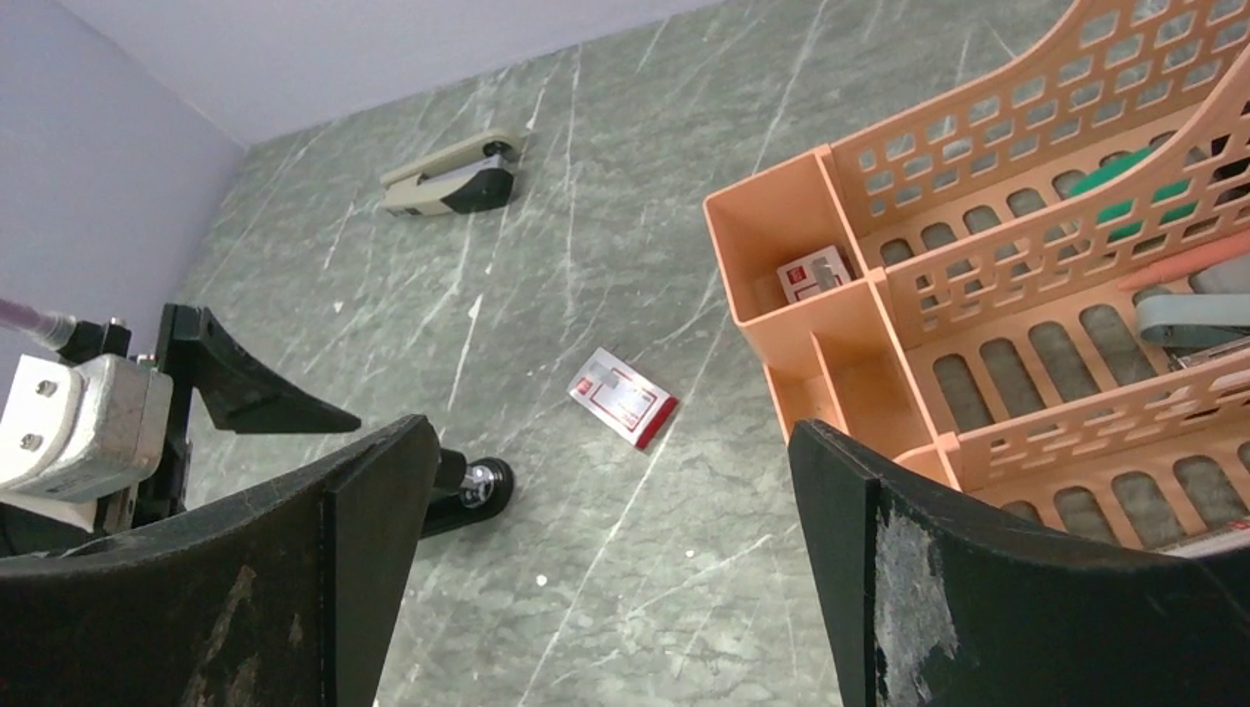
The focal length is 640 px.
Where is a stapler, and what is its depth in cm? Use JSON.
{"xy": [457, 183], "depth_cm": 55.7}
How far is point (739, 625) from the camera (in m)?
0.328
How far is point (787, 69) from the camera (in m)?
0.473
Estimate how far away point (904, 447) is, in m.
0.319
